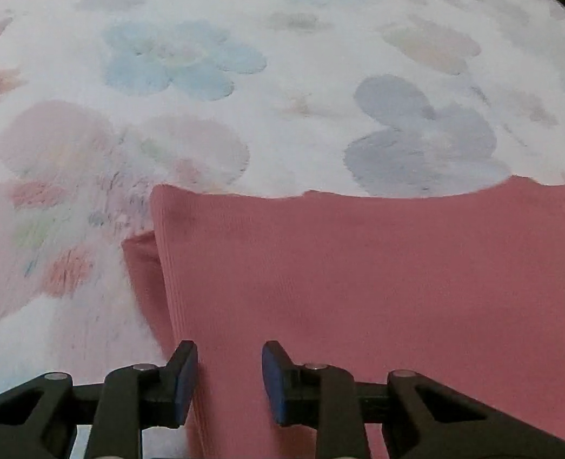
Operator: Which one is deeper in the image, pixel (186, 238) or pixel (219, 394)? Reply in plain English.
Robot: Between pixel (219, 394) and pixel (186, 238), the one lying at greater depth is pixel (186, 238).
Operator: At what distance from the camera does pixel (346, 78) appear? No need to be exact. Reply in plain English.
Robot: From the viewpoint of this photo, pixel (346, 78) is 14 in away.
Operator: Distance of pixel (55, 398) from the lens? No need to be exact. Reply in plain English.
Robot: Pixel (55, 398) sits 3 in from the camera.
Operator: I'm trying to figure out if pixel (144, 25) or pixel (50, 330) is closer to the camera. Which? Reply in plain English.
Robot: Pixel (144, 25) and pixel (50, 330) differ in depth, and the closer of them is pixel (50, 330).
